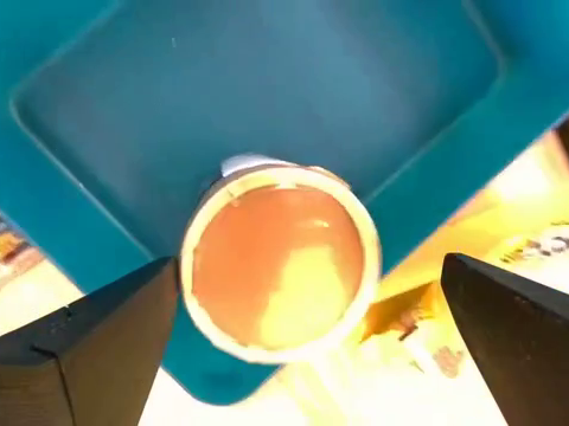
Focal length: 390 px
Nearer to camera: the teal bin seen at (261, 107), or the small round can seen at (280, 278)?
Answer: small round can
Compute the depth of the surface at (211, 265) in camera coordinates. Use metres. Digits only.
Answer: 0.105
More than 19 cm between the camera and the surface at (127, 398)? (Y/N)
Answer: N.
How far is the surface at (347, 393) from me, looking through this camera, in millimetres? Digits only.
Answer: 248
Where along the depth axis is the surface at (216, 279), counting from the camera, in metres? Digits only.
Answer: 0.106
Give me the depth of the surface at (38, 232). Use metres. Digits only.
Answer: 0.148
